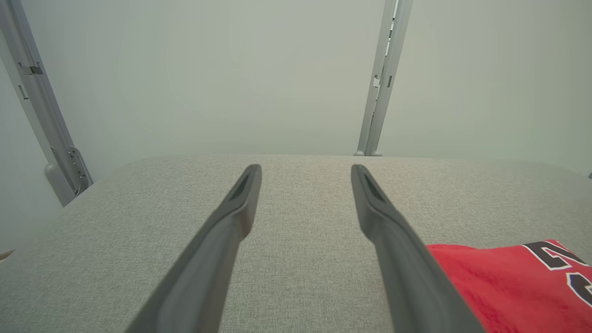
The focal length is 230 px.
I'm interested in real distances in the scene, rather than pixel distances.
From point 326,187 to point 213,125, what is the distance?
20.39 inches

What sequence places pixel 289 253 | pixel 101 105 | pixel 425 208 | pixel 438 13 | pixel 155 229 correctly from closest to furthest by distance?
pixel 289 253, pixel 155 229, pixel 425 208, pixel 438 13, pixel 101 105

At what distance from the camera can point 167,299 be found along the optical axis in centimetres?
5.2

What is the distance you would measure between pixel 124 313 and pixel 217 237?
0.715 ft

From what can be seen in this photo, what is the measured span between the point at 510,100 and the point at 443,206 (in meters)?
0.703

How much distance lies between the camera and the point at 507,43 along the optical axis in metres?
0.662

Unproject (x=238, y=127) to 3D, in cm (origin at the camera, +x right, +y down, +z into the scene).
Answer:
(-19.5, -9.9, 74.9)

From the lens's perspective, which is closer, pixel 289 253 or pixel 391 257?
pixel 391 257

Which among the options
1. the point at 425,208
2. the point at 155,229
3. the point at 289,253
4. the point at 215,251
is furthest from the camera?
the point at 425,208

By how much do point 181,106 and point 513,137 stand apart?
117.1cm

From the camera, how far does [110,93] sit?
2.209ft

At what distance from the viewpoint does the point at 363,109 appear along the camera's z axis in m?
0.745

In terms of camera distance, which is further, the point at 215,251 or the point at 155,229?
the point at 155,229

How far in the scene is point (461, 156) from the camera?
84.1cm

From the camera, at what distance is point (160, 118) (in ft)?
2.362

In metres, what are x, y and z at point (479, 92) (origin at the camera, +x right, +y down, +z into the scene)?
(0.603, -0.215, 0.731)

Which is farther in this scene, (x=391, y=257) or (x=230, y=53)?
(x=230, y=53)

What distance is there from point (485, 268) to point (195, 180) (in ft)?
1.297

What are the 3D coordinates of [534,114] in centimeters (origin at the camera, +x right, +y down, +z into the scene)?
(84.5, -15.2, 76.6)

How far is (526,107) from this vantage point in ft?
2.473

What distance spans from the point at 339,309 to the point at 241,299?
0.306 ft

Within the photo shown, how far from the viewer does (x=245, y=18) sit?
606 millimetres

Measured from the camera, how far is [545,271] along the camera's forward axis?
7.83 inches
